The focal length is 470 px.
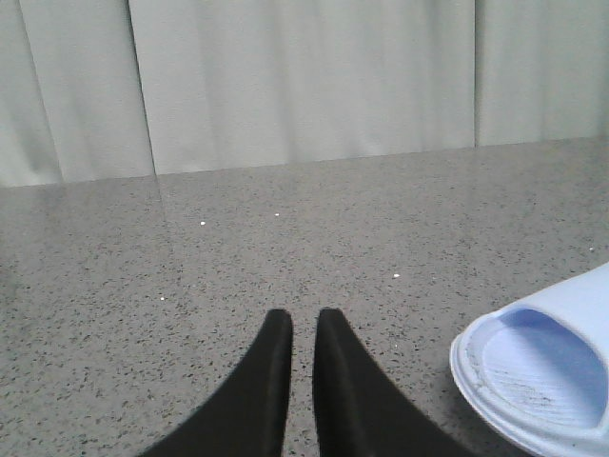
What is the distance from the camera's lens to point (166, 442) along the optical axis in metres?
0.063

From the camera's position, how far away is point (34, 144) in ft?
1.977

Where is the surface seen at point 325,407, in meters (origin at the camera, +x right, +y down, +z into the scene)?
(0.004, 0.038, 0.091)

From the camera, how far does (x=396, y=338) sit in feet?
0.879

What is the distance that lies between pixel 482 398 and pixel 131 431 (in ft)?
0.515

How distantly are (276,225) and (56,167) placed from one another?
1.155 feet

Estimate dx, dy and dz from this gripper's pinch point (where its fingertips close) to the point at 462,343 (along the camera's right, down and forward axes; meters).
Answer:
(0.075, 0.030, 0.107)

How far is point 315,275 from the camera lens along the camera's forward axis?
34.3cm

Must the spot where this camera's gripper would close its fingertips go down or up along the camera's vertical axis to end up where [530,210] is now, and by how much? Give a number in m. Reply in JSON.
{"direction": "up", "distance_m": 0.032}

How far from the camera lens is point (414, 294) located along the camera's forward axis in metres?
0.310

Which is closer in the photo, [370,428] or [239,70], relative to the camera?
[370,428]

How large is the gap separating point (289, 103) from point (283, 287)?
1.145ft

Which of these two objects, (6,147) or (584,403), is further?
(6,147)

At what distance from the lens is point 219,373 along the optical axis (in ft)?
0.827

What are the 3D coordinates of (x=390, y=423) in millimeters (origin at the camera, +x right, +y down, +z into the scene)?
(13, 32, 70)

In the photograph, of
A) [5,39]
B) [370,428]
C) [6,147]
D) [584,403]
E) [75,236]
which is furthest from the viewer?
[6,147]

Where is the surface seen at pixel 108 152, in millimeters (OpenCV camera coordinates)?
(-256, -74, 614)

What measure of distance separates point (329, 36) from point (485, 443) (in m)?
0.508

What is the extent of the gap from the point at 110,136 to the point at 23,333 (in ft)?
1.172

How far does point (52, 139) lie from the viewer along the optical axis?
60.2 cm

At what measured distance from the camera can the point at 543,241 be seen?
0.367 meters

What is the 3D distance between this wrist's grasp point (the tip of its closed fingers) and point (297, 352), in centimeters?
15.4

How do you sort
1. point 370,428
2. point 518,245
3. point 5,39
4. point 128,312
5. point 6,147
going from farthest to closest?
1. point 6,147
2. point 5,39
3. point 518,245
4. point 128,312
5. point 370,428

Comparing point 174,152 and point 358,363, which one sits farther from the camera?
point 174,152

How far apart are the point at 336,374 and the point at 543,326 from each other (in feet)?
0.606

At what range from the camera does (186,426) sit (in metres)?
0.067

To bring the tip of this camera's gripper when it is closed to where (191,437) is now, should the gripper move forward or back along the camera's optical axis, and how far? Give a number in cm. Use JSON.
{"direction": "back", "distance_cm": 5.3}
